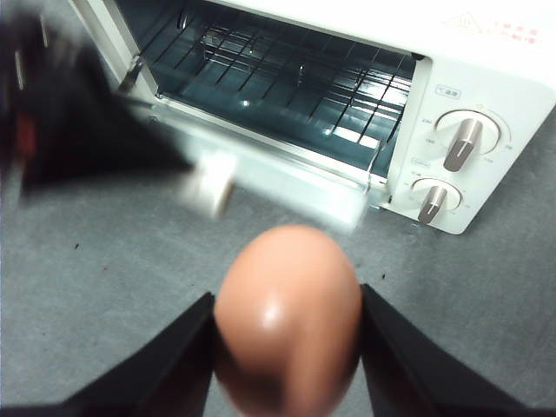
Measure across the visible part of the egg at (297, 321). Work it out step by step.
Real size ≈ 3.7 cm
Endpoints: (215, 321), (360, 321)
Size in pixels = 360 - 215 = 145 px
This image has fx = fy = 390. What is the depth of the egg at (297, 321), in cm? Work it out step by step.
Distance = focal length * real size / size in pixels = 390 * 3.7 / 145 = 10.0 cm
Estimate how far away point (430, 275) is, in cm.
35.3
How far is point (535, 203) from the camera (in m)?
0.376
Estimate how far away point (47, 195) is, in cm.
43.1
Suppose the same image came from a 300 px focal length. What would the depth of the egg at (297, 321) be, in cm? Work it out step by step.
Distance = focal length * real size / size in pixels = 300 * 3.7 / 145 = 7.7 cm
